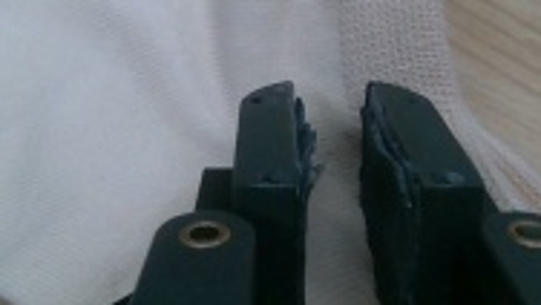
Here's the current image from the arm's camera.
[INFO] farther from camera (the spot at pixel column 297, row 153 vs the sock @ column 1, row 87): the sock @ column 1, row 87
[INFO] the spot at pixel column 90, row 145 distance from lens: 105 millimetres
[INFO] farther one between the spot at pixel column 61, row 217 and the spot at pixel column 505, row 251: the spot at pixel column 61, row 217
[INFO] depth at the spot at pixel column 266, row 228: 74 millimetres
[INFO] deeper of the spot at pixel column 530, row 225 and the spot at pixel column 185, row 159: the spot at pixel column 185, row 159
[INFO] line length the spot at pixel column 266, row 228 to the sock @ column 1, row 87: 67 millimetres
